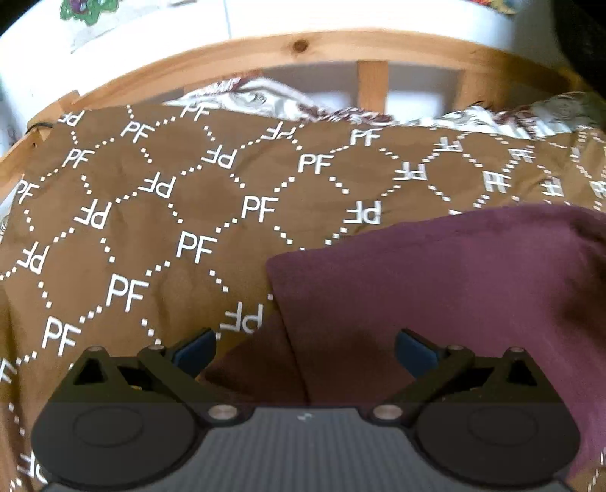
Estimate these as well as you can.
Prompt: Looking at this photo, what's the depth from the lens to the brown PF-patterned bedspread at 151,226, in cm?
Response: 21.7

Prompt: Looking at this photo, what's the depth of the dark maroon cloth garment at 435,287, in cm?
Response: 20.5

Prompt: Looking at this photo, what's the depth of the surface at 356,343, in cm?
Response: 18.9

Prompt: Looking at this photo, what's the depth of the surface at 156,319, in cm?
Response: 19.4

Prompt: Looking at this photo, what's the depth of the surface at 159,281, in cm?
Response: 20.6

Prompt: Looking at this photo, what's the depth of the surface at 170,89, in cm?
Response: 33.1

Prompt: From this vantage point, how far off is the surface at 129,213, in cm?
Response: 21.0

